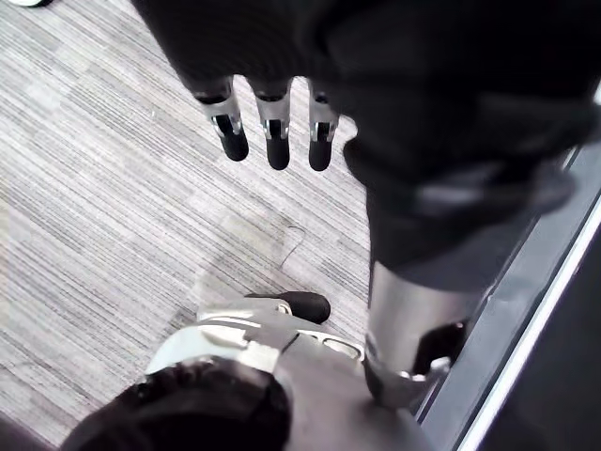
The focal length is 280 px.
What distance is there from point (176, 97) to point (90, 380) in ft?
1.970

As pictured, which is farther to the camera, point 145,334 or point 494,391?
point 145,334

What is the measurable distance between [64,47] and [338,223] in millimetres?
703

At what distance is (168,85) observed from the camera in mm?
618

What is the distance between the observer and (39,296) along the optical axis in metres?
0.560

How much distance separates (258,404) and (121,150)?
66.7 cm

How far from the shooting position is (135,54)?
0.617 metres

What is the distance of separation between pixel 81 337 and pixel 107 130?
42.6cm

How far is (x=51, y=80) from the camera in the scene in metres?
0.597

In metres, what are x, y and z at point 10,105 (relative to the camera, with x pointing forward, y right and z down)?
(0.585, -0.625, -0.269)

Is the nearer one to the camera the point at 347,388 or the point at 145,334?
the point at 347,388

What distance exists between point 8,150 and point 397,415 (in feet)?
2.754

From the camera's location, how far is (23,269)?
56.2 centimetres

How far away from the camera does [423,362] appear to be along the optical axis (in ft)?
0.270

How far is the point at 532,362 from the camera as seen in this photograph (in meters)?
0.493

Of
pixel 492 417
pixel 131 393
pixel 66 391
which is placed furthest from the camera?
pixel 66 391

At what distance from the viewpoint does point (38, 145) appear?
0.584m

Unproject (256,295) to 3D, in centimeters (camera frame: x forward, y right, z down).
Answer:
(59.3, -10.8, 12.8)

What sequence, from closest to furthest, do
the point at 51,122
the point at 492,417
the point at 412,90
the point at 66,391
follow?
1. the point at 412,90
2. the point at 492,417
3. the point at 66,391
4. the point at 51,122

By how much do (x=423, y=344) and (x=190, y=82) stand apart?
0.349ft

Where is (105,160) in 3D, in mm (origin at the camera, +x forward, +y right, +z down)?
(593, -423, -154)

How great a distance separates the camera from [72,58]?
604mm

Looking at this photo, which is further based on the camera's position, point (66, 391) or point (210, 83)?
point (66, 391)
